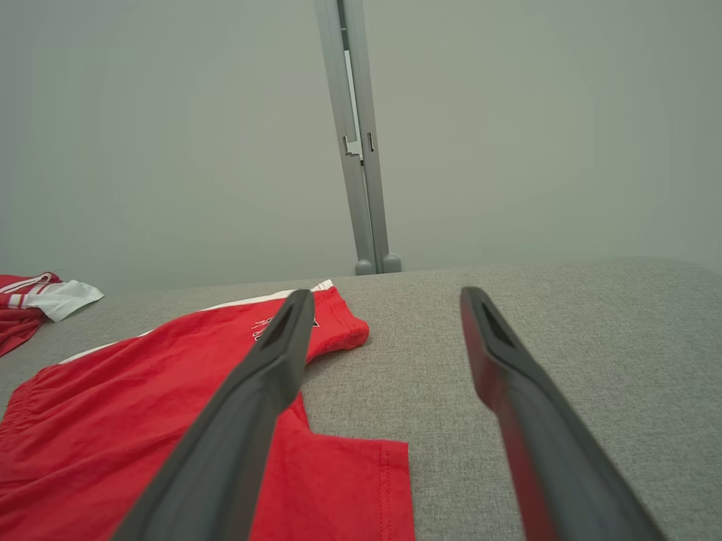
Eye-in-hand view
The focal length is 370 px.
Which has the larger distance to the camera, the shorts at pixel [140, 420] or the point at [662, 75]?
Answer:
the point at [662, 75]
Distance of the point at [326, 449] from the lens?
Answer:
20.9 cm
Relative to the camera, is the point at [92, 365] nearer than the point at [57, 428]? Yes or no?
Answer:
no
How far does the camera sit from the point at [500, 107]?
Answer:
65.4 cm
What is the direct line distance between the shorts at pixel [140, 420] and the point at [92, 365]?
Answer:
9.1 cm
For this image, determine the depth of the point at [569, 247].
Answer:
74.4 cm
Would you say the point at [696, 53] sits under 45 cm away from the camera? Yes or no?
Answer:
no
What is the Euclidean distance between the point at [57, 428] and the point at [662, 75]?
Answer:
91.7 cm
